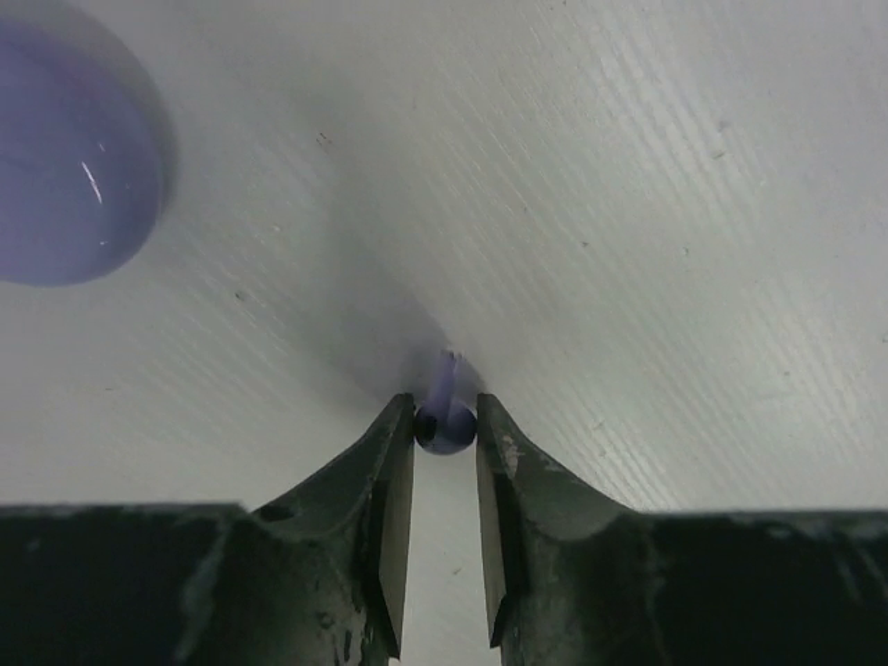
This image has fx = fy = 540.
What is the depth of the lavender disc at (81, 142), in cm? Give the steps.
True size ≈ 4.3 cm
Endpoints: (81, 53), (81, 282)
Size in pixels = 282 − 53 = 229 px
Distance = focal length × true size ÷ size in pixels = 540 × 4.3 ÷ 229 = 10.1 cm
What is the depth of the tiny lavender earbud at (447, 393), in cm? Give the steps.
True size ≈ 2.8 cm
Endpoints: (444, 454), (450, 351)
Size in pixels = √((450 − 444)² + (454 − 351)²) = 103 px
Distance = focal length × true size ÷ size in pixels = 540 × 2.8 ÷ 103 = 14.7 cm
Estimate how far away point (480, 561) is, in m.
0.186
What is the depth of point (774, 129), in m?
0.113
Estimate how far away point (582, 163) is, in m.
0.115
